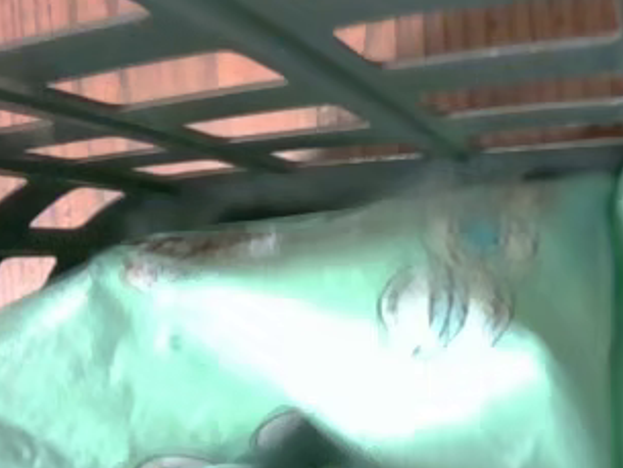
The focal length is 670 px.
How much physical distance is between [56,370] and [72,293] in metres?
0.013

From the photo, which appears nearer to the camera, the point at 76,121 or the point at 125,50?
the point at 125,50

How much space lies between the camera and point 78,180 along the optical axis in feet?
0.427

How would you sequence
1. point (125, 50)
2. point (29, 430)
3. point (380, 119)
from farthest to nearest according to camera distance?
point (29, 430)
point (380, 119)
point (125, 50)

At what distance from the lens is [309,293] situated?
0.314ft

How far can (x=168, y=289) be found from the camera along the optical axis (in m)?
0.109

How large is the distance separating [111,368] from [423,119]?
0.211ft

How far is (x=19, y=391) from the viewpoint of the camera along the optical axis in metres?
0.116

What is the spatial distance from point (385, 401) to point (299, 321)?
17 millimetres

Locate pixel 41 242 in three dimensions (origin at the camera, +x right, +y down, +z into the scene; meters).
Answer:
(-0.055, 0.001, 0.150)

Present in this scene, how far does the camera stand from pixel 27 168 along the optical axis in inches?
4.72

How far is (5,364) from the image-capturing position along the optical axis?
0.384 feet

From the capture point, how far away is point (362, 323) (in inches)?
3.58

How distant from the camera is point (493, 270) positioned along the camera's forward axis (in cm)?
8.6

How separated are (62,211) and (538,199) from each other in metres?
0.101

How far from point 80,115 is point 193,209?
0.203 ft

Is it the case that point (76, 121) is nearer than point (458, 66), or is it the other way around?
point (458, 66)

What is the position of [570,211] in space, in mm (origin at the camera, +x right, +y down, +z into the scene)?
(37, -3, 91)

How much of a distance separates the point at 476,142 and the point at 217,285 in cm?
4.6

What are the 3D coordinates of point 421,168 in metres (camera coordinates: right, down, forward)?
(0.021, -0.012, 0.121)

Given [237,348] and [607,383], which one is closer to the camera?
[607,383]

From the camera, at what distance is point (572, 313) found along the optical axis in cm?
8.2

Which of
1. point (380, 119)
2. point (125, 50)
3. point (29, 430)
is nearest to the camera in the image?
point (125, 50)
